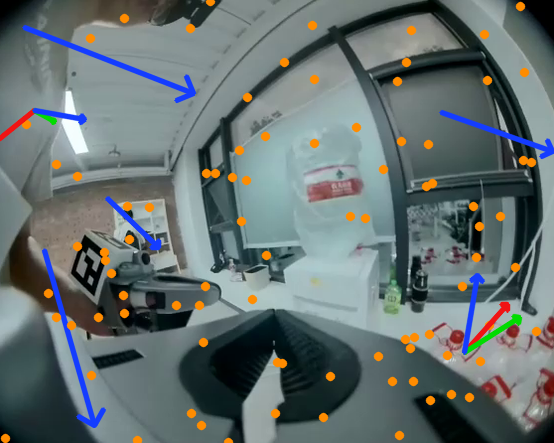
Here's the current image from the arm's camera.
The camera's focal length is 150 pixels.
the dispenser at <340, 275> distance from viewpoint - 39 centimeters.
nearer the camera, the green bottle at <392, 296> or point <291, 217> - The green bottle at <392, 296>.
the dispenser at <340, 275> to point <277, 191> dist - 115 centimeters.
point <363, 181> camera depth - 90 centimeters.
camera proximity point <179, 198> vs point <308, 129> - Point <308, 129>.
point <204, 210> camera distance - 243 centimeters.
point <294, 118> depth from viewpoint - 120 centimeters.
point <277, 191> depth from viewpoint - 143 centimeters.
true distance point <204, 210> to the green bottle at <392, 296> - 268 centimeters.
